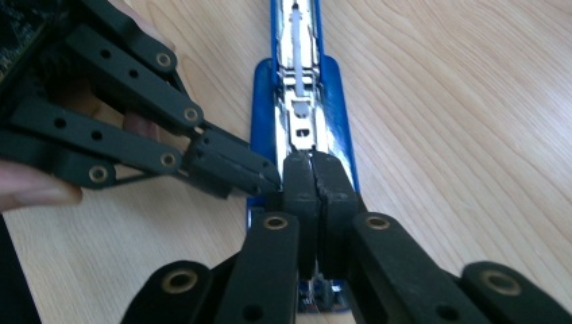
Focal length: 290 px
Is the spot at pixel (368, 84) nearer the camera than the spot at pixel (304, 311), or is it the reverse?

the spot at pixel (304, 311)

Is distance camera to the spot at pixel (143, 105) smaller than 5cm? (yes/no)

no

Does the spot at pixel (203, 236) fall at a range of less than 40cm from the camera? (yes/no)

yes

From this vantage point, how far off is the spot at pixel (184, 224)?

15.3cm

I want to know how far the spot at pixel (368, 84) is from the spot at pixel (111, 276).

17.3cm

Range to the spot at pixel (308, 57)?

14.2cm

